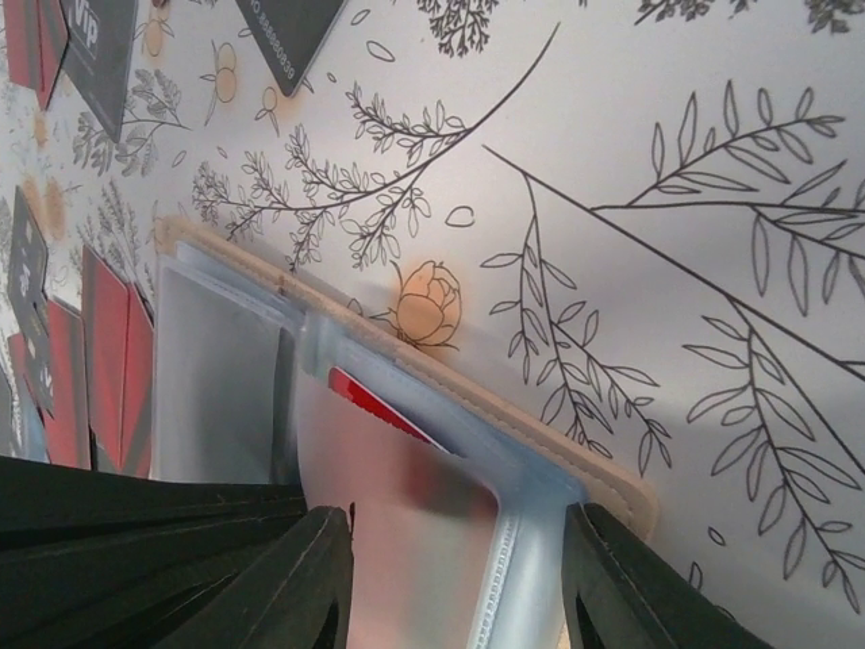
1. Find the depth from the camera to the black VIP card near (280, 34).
Around 136 mm
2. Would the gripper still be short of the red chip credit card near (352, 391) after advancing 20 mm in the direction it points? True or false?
True
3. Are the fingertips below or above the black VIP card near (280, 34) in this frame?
Below
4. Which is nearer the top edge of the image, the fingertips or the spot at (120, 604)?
The fingertips
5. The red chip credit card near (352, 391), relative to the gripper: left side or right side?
Left
